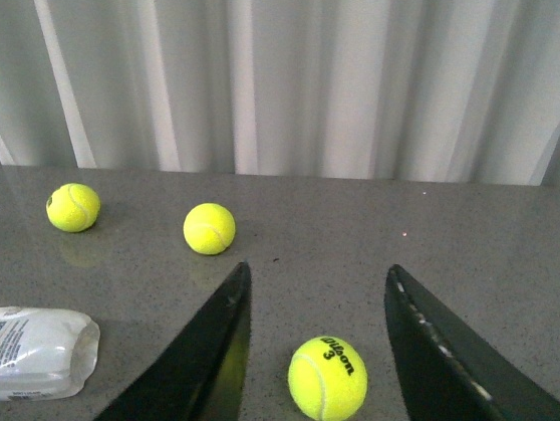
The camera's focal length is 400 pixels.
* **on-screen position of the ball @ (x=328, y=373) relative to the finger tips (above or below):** below
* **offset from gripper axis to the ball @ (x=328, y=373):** right 3 cm / down 22 cm
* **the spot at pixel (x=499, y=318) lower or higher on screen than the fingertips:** lower
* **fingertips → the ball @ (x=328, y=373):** 26 cm
